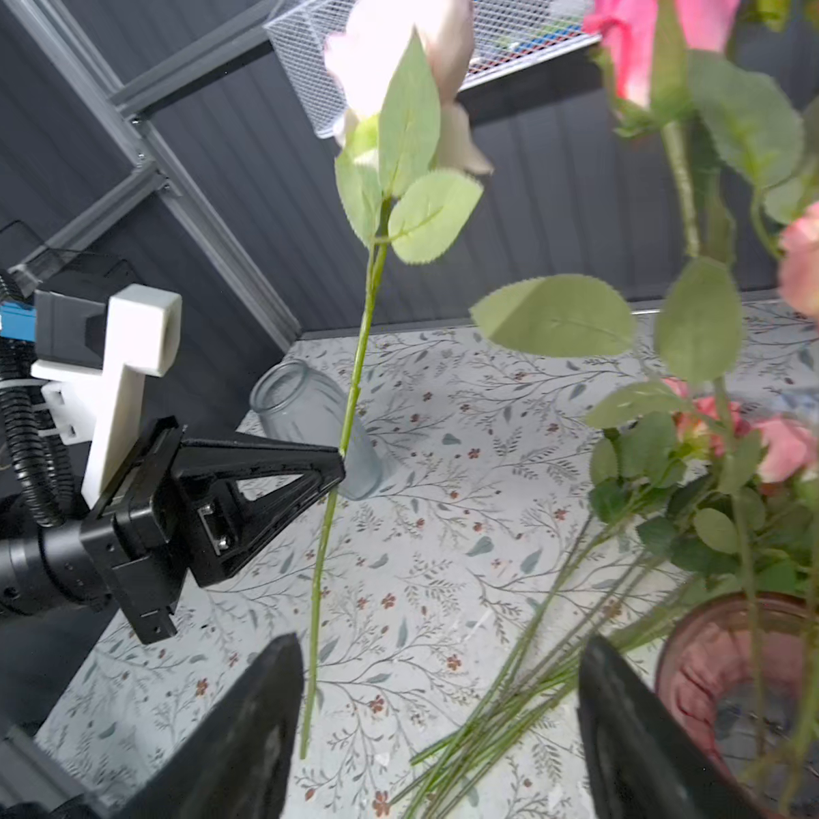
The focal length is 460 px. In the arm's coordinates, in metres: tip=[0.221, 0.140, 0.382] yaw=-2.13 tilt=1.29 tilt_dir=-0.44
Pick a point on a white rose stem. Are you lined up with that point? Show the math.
White rose stem: at (379, 246)
Spot straight below the gripper: below the image
Offset right in the image ≈ -0.024 m
Offset up in the image ≈ 0.172 m
Image right, in the arm's axes = (cos(yaw), sin(yaw)) = (cos(-2.13), sin(-2.13)) = (-0.531, -0.848)
Image up, in the arm's axes = (-sin(yaw), cos(yaw)) = (0.848, -0.531)
Move = offset right · image right + offset up · image up = -0.024 · (-0.531, -0.848) + 0.172 · (0.848, -0.531) = (0.159, -0.071) m
New position = tip + move = (0.221, 0.140) + (0.159, -0.071) = (0.380, 0.069) m
Distance to move = √(0.159² + (-0.071)²) = 0.174 m
Lined up (within 0.02 m)? 0.174 ≥ 0.02, so no
